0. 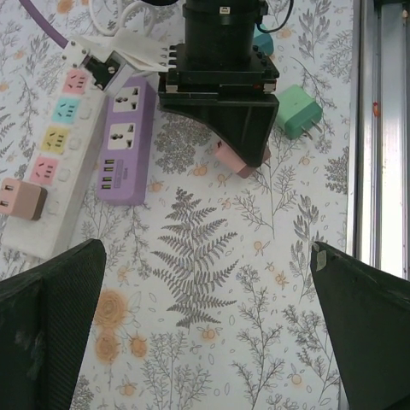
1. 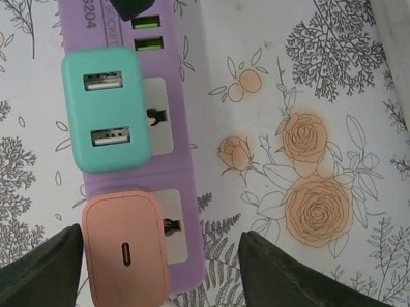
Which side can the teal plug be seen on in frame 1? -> left
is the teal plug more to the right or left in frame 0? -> right
